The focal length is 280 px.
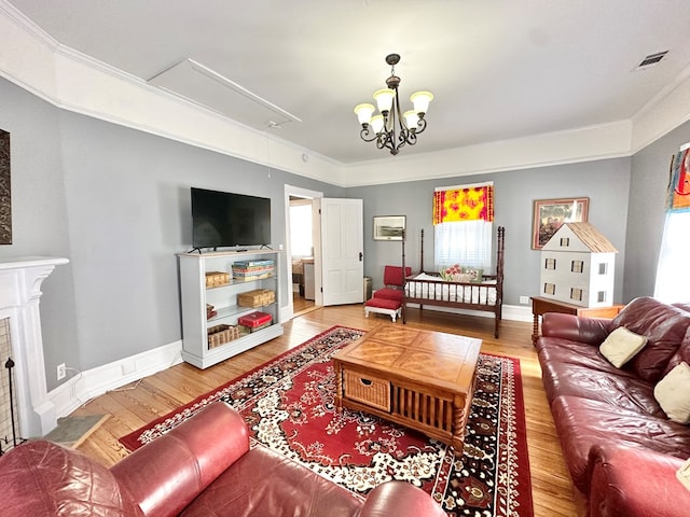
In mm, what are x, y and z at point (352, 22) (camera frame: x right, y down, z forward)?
(49, -1657, 1947)

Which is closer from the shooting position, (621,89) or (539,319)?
(621,89)

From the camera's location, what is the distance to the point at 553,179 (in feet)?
13.6

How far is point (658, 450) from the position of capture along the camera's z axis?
50.6 inches

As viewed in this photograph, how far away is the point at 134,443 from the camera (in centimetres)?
190

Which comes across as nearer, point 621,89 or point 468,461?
point 468,461

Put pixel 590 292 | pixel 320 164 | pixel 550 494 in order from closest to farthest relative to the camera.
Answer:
pixel 550 494
pixel 590 292
pixel 320 164

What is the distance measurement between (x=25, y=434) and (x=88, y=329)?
805mm

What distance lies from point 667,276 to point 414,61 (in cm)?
323

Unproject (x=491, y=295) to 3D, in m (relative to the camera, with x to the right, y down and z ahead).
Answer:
(2.00, 0.51, 3.81)

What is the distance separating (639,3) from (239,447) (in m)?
3.46

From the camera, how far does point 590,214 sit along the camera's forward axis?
13.2 feet

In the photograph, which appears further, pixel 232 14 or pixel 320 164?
pixel 320 164

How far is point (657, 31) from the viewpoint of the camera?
6.68 ft

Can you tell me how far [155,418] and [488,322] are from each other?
4381 millimetres

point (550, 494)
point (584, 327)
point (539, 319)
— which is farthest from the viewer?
point (539, 319)

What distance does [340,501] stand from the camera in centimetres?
101

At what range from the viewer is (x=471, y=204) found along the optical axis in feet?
15.3

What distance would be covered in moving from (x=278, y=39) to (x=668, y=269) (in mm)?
4167

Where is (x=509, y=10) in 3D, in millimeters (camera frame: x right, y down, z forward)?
(1088, -1644, 1840)

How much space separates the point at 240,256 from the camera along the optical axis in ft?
12.1

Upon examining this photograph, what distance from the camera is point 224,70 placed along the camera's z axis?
2.54 metres

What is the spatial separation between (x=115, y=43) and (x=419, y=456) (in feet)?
12.2
